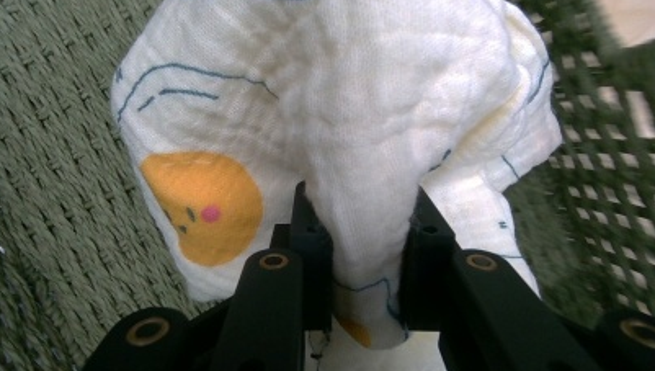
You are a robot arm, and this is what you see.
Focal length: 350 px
Is the camera closer to point (365, 324) than to point (77, 301)?

yes

Please report the distance between the lens and point (544, 177). Use centimeters. Roughly is fine.

~19 cm

please estimate depth for point (43, 316)
Use centimeters. Roughly is fine.

~17 cm

Taking 10 cm as the threshold, is point (31, 286) beyond it from the camera?

yes

Please report the distance between the lens and point (369, 296). Use centimeters. Roughly is fine.

~8 cm

